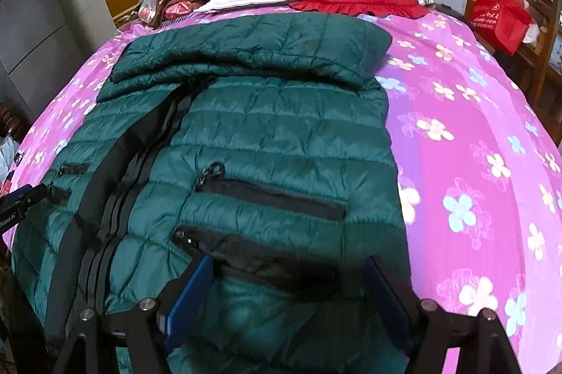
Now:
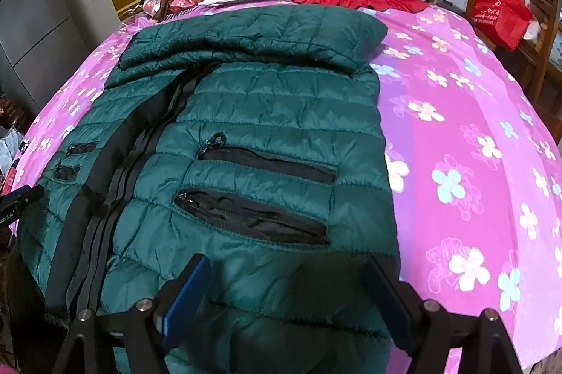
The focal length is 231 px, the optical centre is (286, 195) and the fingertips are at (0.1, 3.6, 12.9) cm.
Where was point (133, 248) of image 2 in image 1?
[131, 289]
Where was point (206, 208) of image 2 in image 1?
[207, 250]
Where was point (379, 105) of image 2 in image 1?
[387, 125]
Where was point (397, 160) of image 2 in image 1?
[408, 186]
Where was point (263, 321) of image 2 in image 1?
[273, 372]
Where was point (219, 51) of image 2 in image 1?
[215, 65]
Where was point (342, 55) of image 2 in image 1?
[348, 70]
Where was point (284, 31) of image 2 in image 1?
[285, 43]
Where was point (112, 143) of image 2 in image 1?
[104, 167]
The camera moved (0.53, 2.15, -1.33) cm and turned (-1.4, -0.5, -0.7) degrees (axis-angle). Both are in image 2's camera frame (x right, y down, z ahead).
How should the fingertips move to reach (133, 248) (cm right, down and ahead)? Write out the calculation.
Same point in image 1: (131, 289)
Lens distortion: too large to triangulate
Estimated depth ≈ 13.9 cm
Right of the camera ≈ -11.1 cm
Down from the camera ≈ 3.9 cm
Offset = (right, down, depth) - fingertips = (-11.1, 3.9, 13.9) - (0.1, 3.6, 12.9) = (-11.2, 0.3, 1.0) cm
Is that point where the fingertips would close? no
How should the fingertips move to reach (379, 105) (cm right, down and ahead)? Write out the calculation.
Same point in image 1: (387, 125)
Lens distortion: too large to triangulate
Estimated depth ≈ 23.0 cm
Right of the camera ≈ 10.5 cm
Down from the camera ≈ -10.2 cm
Offset = (right, down, depth) - fingertips = (10.5, -10.2, 23.0) - (0.1, 3.6, 12.9) = (10.4, -13.8, 10.1) cm
Is that point where the fingertips would close? no
